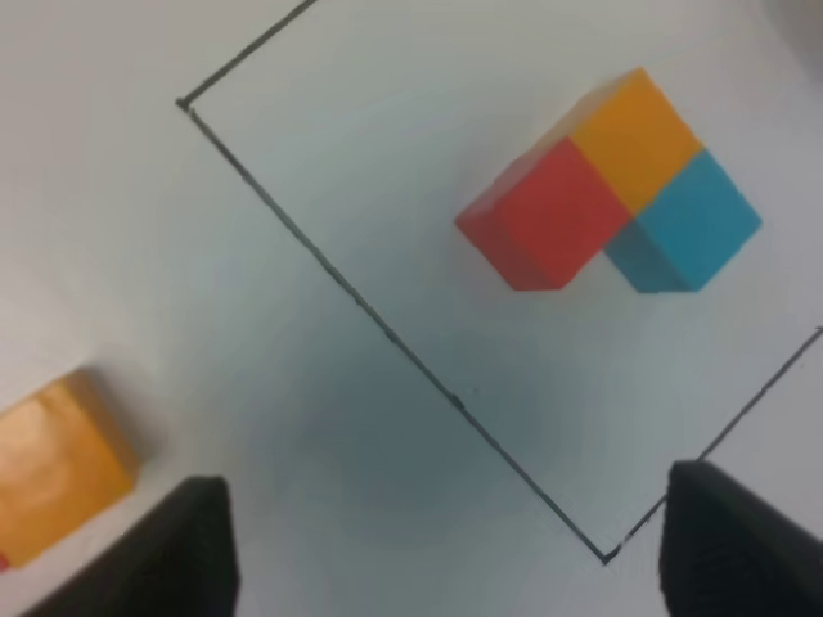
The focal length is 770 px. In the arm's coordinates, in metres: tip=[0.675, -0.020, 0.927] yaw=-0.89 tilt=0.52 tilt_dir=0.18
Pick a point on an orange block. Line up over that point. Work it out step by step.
Orange block: at (58, 469)
Where the gripper would land: (298, 424)
Offset right in the image ≈ -0.075 m
Offset up in the image ≈ -0.008 m
Image right, in the arm's axes = (cos(yaw), sin(yaw)) = (cos(-0.89), sin(-0.89)) = (0.629, -0.777)
Image up, in the arm's axes = (-sin(yaw), cos(yaw)) = (0.777, 0.629)
Move = offset right × image right + offset up × image up = -0.075 × (0.629, -0.777) + (-0.008) × (0.777, 0.629) = (-0.053, 0.053) m
Target = tip + move = (0.675, -0.020) + (-0.053, 0.053) = (0.622, 0.033) m
Distance to move = √((-0.053)² + 0.053²) = 0.075 m
Already lined up (within 0.02 m)? 0.075 ≥ 0.02, so no
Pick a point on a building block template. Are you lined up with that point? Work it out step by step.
Building block template: at (605, 180)
Where the gripper would land: (298, 424)
Offset right in the image ≈ 0.102 m
Offset up in the image ≈ 0.086 m
Image right, in the arm's axes = (cos(yaw), sin(yaw)) = (cos(-0.89), sin(-0.89)) = (0.629, -0.777)
Image up, in the arm's axes = (-sin(yaw), cos(yaw)) = (0.777, 0.629)
Move = offset right × image right + offset up × image up = 0.102 × (0.629, -0.777) + 0.086 × (0.777, 0.629) = (0.131, -0.025) m
Target = tip + move = (0.675, -0.020) + (0.131, -0.025) = (0.806, -0.045) m
Distance to move = √(0.131² + (-0.025)²) = 0.133 m
Lined up (within 0.02 m)? 0.133 ≥ 0.02, so no
